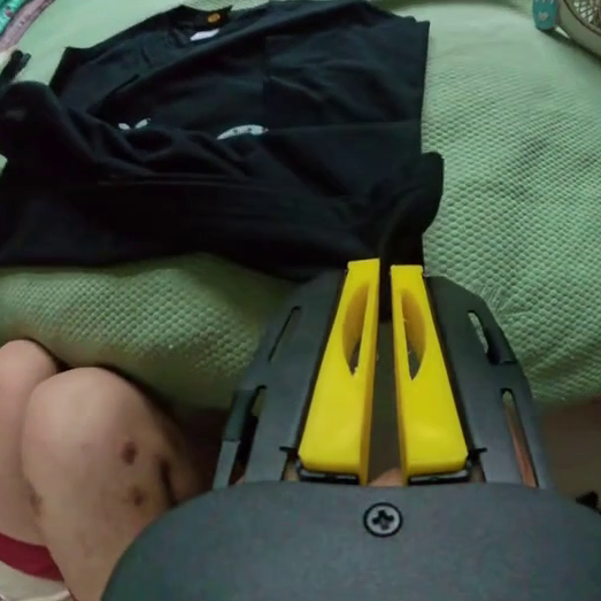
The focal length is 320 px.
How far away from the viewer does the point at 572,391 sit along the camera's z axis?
0.688 ft

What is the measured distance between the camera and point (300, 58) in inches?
10.82

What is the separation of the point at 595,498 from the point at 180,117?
109.0 centimetres

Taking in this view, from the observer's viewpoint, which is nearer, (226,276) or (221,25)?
(226,276)

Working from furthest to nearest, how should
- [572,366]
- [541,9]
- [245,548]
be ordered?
1. [541,9]
2. [572,366]
3. [245,548]

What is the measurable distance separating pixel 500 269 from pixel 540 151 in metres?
0.14

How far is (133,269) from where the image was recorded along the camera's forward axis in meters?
0.26

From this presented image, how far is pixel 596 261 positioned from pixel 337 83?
297 millimetres

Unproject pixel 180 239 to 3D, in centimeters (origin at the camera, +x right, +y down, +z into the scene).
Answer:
(-9.6, -4.6, 25.0)

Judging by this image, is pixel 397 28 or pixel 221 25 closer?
pixel 397 28

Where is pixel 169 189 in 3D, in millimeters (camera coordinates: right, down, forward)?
(-105, -82, 237)

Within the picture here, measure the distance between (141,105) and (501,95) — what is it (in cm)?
38.3

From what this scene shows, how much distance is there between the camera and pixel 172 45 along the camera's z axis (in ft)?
1.08

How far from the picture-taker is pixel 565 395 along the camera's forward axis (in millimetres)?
212

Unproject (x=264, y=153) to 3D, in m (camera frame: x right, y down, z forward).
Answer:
(-0.034, -0.119, 0.252)

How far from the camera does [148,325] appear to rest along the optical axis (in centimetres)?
25.1

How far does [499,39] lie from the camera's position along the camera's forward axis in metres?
0.26

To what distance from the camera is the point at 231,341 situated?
0.24m

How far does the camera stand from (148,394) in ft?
0.87

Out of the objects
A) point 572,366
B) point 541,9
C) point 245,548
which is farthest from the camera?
point 541,9

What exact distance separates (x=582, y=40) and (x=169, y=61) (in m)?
0.57

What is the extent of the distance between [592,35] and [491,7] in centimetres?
15.9

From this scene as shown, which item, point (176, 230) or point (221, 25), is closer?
point (176, 230)
